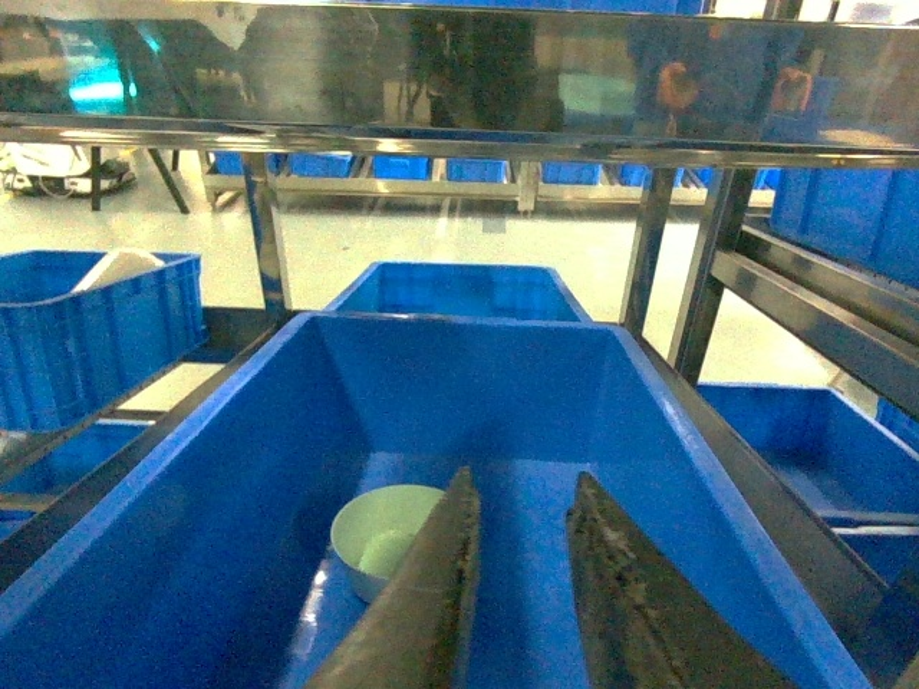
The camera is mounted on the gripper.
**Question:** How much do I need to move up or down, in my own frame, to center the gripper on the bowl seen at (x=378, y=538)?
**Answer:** Down by 13 in.

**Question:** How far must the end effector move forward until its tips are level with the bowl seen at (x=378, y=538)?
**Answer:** 11 in.

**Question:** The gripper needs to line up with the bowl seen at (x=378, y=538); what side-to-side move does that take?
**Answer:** Left by 4 in.

